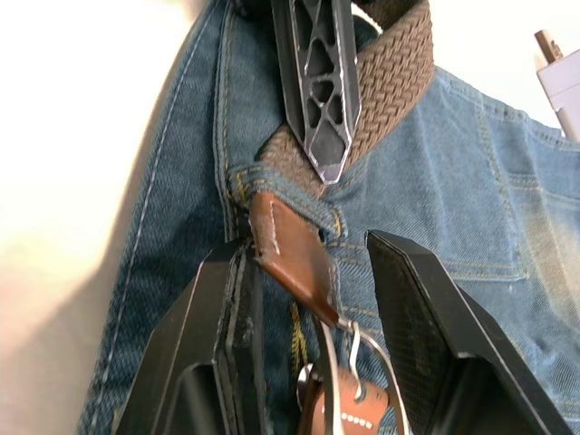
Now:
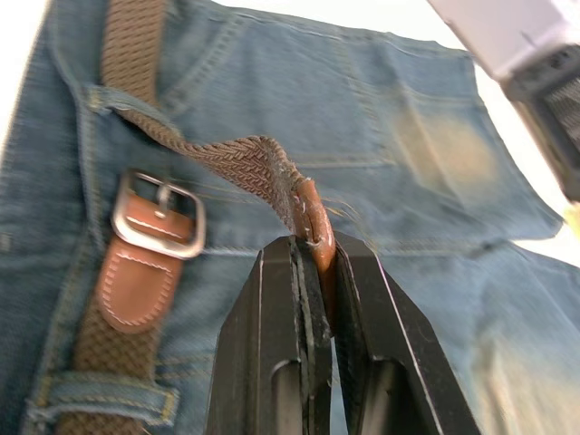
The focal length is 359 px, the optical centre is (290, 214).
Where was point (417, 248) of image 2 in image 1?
[570, 413]
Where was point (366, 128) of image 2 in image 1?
[505, 228]
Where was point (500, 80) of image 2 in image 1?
out of view
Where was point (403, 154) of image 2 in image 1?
[536, 267]
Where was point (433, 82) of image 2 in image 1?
[551, 175]
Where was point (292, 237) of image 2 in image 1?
on the gripper
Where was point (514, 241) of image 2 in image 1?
out of view
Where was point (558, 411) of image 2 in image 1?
out of view
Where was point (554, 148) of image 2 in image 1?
out of view
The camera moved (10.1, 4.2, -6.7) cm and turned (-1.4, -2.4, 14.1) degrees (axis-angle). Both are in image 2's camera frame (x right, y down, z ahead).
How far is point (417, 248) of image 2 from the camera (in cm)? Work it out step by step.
Match in image 1: (570, 413)
Lens distortion: small
With the camera's turn undone = (570, 413) rotated by (1.4, 2.4, -14.1) degrees = (632, 331)
Parallax in x = 632 - 417 = 215 px
Pixels from centre = 632 - 290 = 342 px
Depth = (focal length × move right - pixels from centre × move ahead) / parallax = (359 × 10.1 - 342 × (-6.7)) / 215 = (3625.9 - (-2291.4)) / 215 = 5917.3 / 215 = 27.5 cm
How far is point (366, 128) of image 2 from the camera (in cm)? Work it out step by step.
Match in image 1: (505, 228)
Lens distortion: small
With the camera's turn undone = (505, 228) rotated by (1.4, 2.4, -14.1) degrees = (522, 163)
Parallax in x = 522 - 366 = 156 px
Pixels from centre = 522 - 290 = 232 px
Depth = (focal length × move right - pixels from centre × move ahead) / parallax = (359 × 10.1 - 232 × (-6.7)) / 156 = (3625.9 - (-1554.4)) / 156 = 5180.3 / 156 = 33.2 cm
